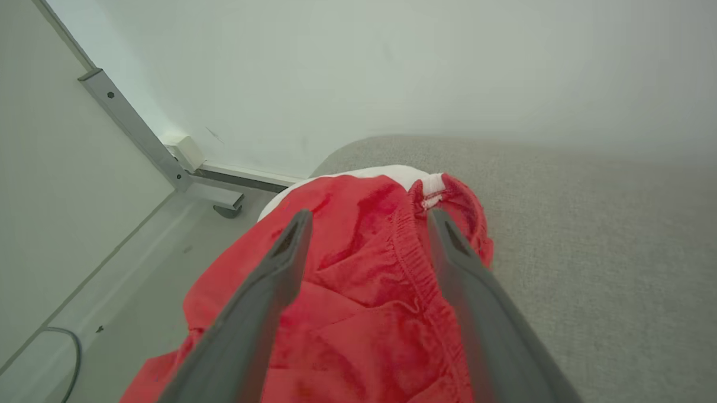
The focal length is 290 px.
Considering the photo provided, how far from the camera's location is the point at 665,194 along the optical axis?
0.696 feet

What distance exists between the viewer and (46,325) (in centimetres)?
55.6

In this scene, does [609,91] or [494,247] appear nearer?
[494,247]

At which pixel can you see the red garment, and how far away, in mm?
(366,298), 171 mm

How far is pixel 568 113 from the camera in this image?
358mm

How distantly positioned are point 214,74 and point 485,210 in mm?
543

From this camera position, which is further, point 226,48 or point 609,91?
point 226,48

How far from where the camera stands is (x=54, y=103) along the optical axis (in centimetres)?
48.9

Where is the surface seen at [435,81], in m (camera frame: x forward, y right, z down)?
(0.398, 0.106, -0.166)

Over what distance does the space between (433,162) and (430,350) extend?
0.633 feet

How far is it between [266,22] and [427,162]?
338 mm

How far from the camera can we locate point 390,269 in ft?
0.614

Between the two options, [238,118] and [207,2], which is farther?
[238,118]

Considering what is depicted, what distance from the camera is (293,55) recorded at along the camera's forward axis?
0.454 metres

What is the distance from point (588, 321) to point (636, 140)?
32.6 cm

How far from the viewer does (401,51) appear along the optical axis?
0.390m

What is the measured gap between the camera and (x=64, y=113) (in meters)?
0.505

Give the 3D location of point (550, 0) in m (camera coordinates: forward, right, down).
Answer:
(0.293, 0.202, -0.213)

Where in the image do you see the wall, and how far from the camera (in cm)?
(401,55), 39.2 cm
